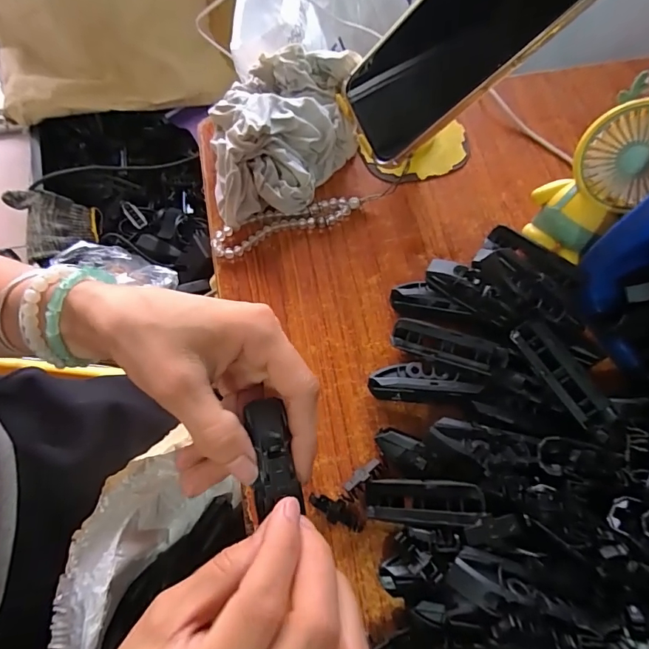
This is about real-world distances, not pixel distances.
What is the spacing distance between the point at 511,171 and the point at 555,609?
1.003ft

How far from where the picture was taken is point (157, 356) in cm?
19.1

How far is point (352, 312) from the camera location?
316 mm

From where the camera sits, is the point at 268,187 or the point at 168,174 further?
the point at 168,174

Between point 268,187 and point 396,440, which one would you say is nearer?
point 396,440

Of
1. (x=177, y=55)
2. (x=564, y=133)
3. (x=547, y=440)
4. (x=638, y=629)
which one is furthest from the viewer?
(x=177, y=55)

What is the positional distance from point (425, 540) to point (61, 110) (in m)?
0.825

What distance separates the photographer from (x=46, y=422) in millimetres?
352

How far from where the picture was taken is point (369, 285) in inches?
12.74

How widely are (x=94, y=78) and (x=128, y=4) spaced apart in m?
0.128

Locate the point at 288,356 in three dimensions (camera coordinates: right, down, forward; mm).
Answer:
(-16, 14, 202)

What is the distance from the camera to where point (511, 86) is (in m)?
0.394

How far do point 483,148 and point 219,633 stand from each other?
1.220ft

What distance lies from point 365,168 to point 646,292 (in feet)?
0.708

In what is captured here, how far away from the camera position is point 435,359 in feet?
0.948

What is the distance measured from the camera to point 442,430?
256 mm

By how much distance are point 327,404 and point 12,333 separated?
7.75 inches

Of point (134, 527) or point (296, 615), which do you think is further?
point (134, 527)

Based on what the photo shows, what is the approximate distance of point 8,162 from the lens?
3.635ft

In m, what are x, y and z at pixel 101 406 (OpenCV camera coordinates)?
(-0.185, 0.068, 0.367)

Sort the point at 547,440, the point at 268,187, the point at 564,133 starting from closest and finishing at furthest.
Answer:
the point at 547,440 → the point at 268,187 → the point at 564,133

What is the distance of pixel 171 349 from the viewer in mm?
193

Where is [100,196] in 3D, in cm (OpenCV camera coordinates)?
(-37.2, -21.3, 72.8)
